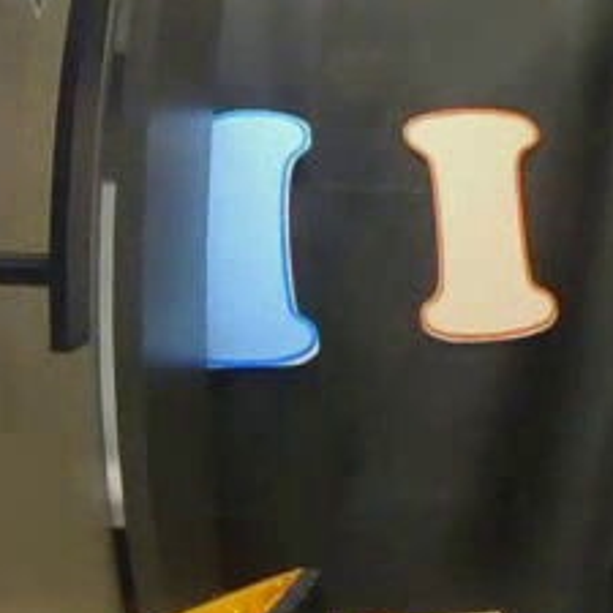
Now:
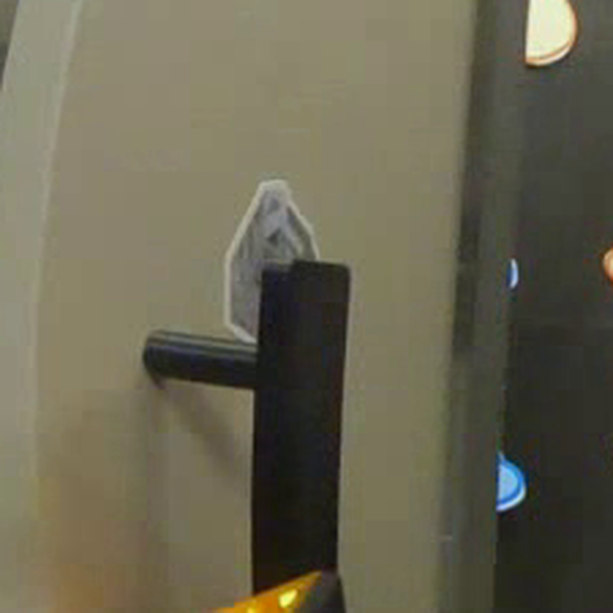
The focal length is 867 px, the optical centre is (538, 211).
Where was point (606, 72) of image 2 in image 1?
out of view
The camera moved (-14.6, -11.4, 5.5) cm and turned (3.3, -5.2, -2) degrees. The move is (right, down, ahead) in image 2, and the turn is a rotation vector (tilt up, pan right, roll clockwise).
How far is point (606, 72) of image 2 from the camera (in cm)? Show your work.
In image 1: out of view, so can't triangulate
Depth ≈ 105.0 cm
